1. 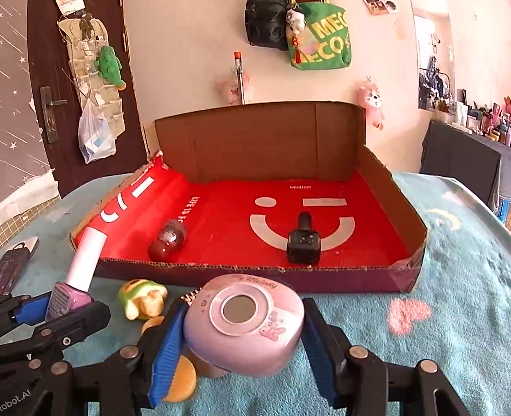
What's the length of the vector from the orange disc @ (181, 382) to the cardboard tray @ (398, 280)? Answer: The direct distance between the orange disc @ (181, 382) and the cardboard tray @ (398, 280) works out to 18.8 cm.
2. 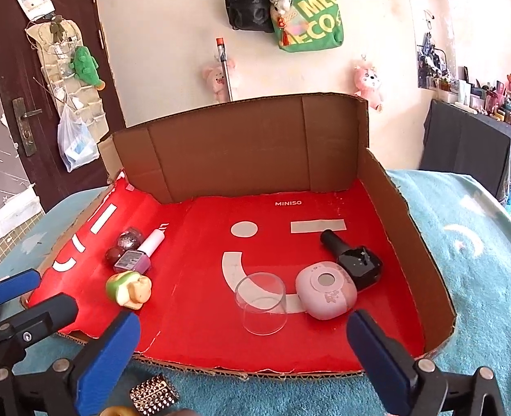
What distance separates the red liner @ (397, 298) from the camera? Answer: Along the camera's viewing axis, the red liner @ (397, 298) is 16.9 cm out.
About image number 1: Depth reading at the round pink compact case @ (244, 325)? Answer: From the lens, the round pink compact case @ (244, 325) is about 9.0 cm away.
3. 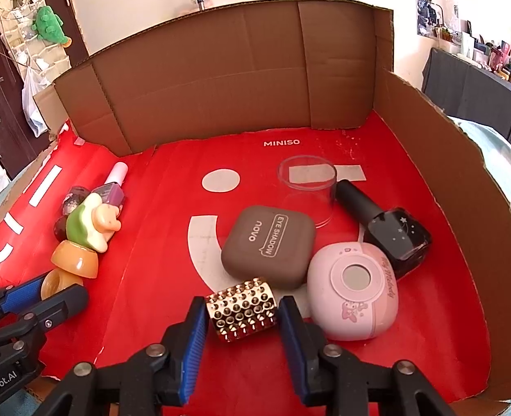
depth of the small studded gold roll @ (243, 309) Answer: The z-distance from the camera to the small studded gold roll @ (243, 309) is 10.6 cm.
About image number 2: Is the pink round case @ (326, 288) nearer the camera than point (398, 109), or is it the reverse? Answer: Between the pink round case @ (326, 288) and point (398, 109), the one that comes first in depth is the pink round case @ (326, 288).
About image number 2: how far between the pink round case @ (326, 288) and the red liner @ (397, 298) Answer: The actual distance between the pink round case @ (326, 288) and the red liner @ (397, 298) is close to 6.2 cm.
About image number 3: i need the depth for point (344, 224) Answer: By my estimate, point (344, 224) is 16.2 cm from the camera.
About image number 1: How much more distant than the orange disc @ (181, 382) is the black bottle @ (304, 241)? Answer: Seen from the camera, the black bottle @ (304, 241) lies further off than the orange disc @ (181, 382) by about 11.9 cm.
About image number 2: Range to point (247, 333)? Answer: In camera coordinates, point (247, 333) has a depth of 18.2 cm.
